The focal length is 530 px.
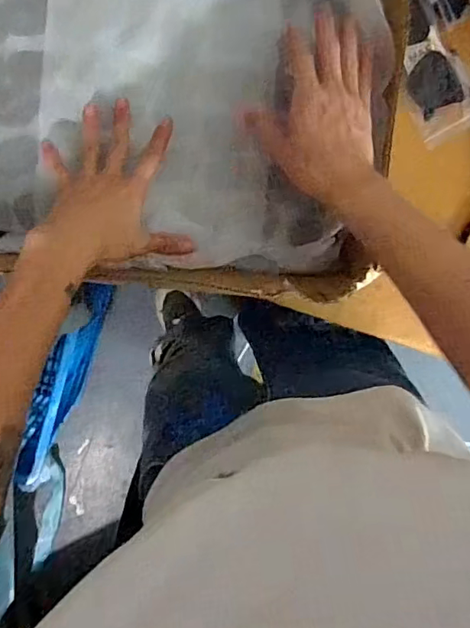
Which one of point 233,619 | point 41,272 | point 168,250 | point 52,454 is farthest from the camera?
point 52,454

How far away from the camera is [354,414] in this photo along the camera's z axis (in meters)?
0.50

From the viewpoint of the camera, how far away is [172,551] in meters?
0.34

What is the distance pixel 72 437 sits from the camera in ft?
4.49

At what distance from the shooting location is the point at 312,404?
51.8 centimetres

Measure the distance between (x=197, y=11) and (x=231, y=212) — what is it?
0.658ft

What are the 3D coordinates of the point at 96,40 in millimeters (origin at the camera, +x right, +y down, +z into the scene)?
(-137, -271, 490)

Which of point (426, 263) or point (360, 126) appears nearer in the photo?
point (426, 263)

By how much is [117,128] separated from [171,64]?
90 mm

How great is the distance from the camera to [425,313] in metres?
0.40

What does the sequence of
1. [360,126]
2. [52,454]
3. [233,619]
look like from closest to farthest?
[233,619] < [360,126] < [52,454]

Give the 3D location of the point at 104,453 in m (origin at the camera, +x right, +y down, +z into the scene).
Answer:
(-0.342, 0.354, 1.414)

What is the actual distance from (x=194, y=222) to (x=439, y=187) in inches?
10.87

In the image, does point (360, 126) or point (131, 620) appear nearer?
point (131, 620)

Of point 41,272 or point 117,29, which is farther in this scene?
point 117,29

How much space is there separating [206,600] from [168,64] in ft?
1.50

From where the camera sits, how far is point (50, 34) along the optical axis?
1.590ft

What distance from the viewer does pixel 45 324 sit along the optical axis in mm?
384

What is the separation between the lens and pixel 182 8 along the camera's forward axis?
0.49 m

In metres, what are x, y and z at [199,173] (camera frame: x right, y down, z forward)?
(-0.036, -0.145, 0.527)

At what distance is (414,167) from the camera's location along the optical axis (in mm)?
585

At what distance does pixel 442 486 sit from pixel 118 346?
1.16 meters

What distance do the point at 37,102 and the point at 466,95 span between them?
0.44 meters
